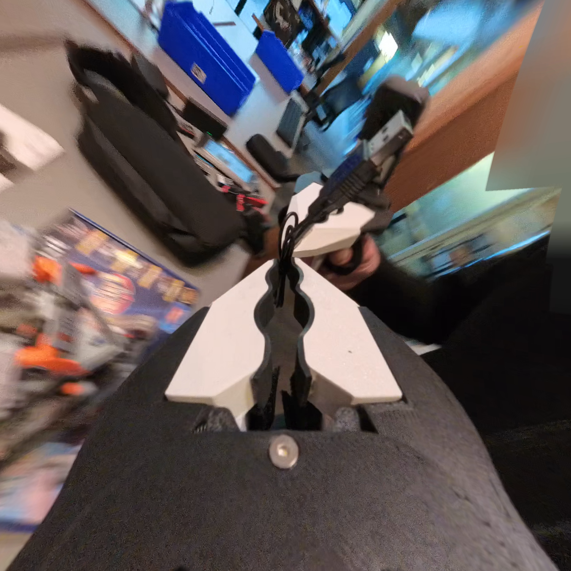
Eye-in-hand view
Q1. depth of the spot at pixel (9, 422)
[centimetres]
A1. 16.7 cm

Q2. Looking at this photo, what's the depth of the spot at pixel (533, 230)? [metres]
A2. 3.346 m

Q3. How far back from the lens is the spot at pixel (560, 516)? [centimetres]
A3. 13.0 cm

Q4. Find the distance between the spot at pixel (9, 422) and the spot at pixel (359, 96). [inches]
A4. 156.7 in

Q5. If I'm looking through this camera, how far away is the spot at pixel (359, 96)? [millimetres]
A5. 3047 mm

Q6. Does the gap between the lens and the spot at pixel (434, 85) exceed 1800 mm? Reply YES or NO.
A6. YES

